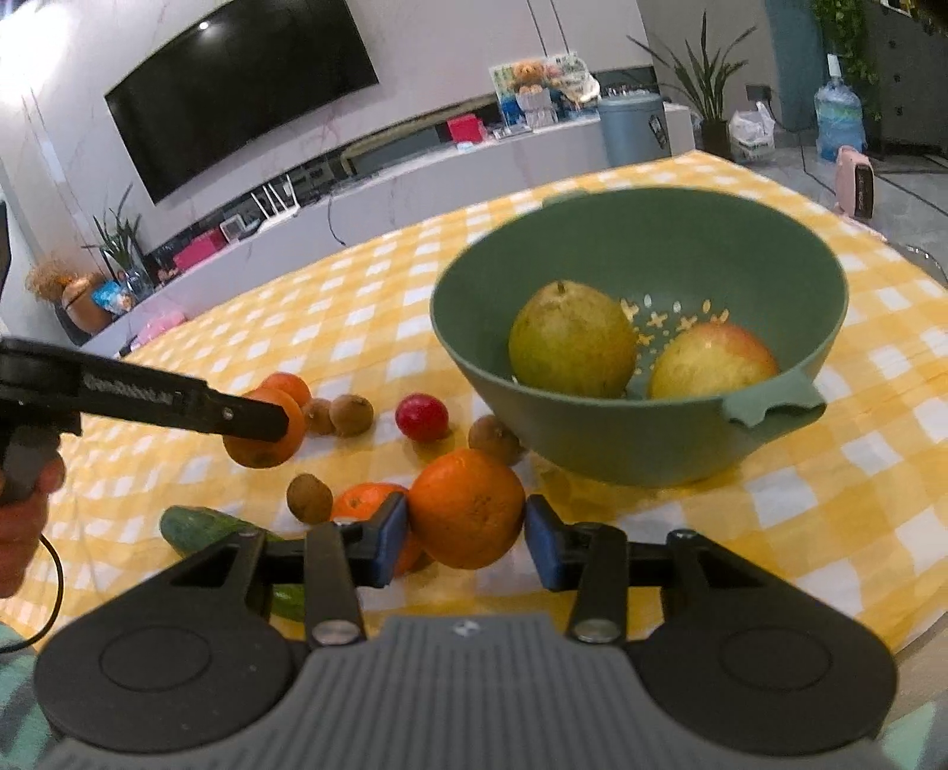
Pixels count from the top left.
### If the small red tomato at column 419, row 415 were mistakenly moved to exactly where the cucumber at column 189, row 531 is, would it shift to the left or right?
left

### If this photo were rotated 180 degrees, would the grey bin at column 633, row 118 end up right of centre?
no

### If the image centre were the origin and the x-axis pointed right, would the green bowl at column 686, row 257's x value be negative or positive?
positive

### Does moving the small red tomato at column 419, row 415 a short way to the right in the image take it farther from the cucumber?
yes

### Cropping slivers off the image's upper edge, which object is lost sooner, the cucumber or the small red tomato at column 419, row 415?
the small red tomato

